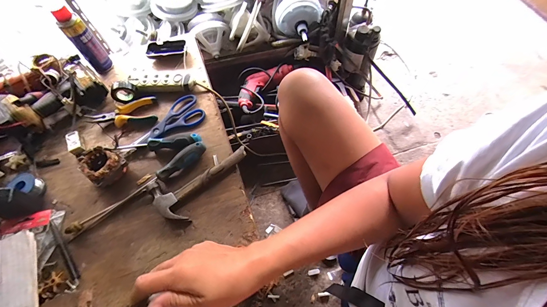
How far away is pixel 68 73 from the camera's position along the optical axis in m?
0.627

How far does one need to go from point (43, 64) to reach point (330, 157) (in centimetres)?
70.1

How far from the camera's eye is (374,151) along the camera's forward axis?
49.5 centimetres

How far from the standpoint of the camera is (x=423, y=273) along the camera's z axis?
0.241 m

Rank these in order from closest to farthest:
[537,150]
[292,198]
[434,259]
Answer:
[537,150], [434,259], [292,198]

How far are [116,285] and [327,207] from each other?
1.301 feet

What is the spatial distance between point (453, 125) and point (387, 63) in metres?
0.397

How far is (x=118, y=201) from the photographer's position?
0.535 meters

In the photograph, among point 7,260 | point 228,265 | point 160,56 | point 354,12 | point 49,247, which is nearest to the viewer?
point 228,265

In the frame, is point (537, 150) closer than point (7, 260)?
Yes

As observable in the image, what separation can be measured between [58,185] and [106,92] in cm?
23.8

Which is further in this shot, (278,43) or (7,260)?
(278,43)

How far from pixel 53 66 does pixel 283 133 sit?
578 mm

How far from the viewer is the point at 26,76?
62.9 cm

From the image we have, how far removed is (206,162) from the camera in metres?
0.568

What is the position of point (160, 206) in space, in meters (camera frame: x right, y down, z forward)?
(-0.215, 0.102, 0.499)

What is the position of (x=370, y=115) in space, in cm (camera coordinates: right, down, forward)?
(36.9, -14.5, 99.5)

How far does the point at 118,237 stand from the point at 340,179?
1.441 ft

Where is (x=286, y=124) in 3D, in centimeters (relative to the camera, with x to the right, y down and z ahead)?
(2.6, -5.9, 54.1)

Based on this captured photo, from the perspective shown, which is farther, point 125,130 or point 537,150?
point 125,130

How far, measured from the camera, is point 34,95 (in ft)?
1.993

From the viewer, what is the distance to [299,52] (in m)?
0.872

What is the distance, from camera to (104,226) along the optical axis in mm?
511
